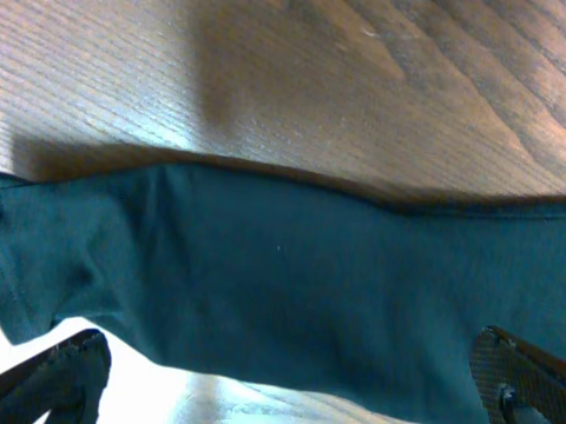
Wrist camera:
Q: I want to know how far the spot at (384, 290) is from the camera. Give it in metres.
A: It's about 0.201m away.
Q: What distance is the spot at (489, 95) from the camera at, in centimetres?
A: About 17.3cm.
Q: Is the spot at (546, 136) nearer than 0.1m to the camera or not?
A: No
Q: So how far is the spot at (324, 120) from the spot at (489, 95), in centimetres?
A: 7.8cm
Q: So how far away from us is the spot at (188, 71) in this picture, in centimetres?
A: About 16.1cm.
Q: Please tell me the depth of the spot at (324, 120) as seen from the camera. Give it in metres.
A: The depth is 0.172m.
